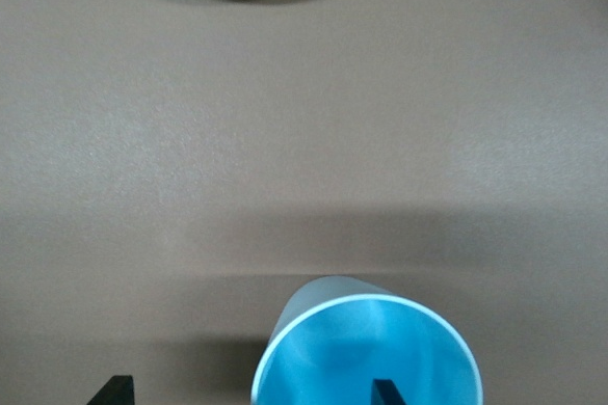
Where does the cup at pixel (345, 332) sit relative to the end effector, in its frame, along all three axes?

Should be 5 centimeters to the right, 1 centimeter up and 5 centimeters forward.

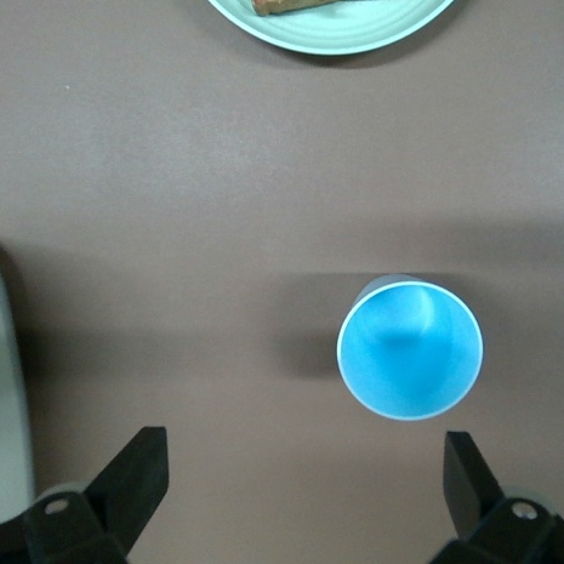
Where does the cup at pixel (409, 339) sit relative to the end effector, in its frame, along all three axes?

Should be 6 centimeters to the right, 0 centimeters up and 17 centimeters forward.

